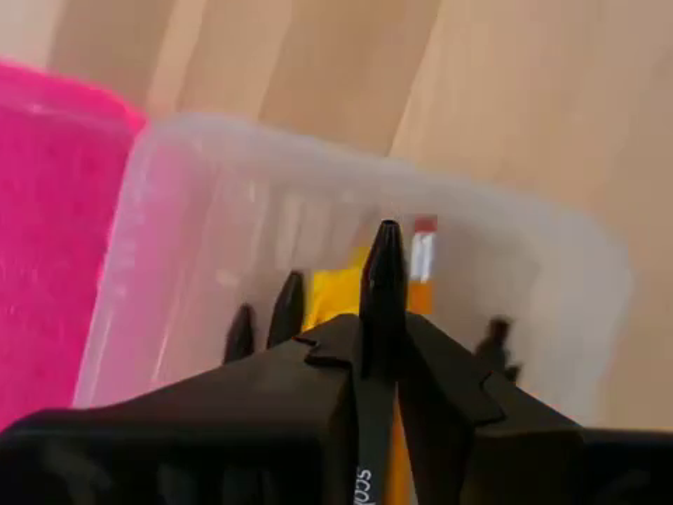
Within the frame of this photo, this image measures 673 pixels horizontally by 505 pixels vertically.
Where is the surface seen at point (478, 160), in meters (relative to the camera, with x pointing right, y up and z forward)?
(0.045, 0.029, 0.146)

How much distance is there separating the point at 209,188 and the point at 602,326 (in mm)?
136

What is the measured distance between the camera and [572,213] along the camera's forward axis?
0.142 meters

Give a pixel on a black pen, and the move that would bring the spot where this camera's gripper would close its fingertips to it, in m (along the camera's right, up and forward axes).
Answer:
[382,281], offset (0.004, 0.014, -0.017)

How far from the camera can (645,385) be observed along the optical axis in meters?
0.138

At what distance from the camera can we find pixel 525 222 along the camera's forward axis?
5.67 inches

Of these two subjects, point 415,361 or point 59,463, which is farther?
point 415,361

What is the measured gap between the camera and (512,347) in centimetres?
14.5

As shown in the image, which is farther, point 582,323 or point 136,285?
point 136,285

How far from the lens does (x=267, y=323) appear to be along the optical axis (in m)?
0.158

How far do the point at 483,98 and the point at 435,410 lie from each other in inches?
4.43

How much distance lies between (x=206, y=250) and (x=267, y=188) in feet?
0.103

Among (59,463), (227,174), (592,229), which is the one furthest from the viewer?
(227,174)

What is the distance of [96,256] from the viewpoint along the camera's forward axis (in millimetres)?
169

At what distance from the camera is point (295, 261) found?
0.157 metres

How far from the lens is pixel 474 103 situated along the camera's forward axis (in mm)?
146

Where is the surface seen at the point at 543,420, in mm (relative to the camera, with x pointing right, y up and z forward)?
(28, -22, 61)

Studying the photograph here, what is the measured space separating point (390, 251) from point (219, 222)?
8.6 cm
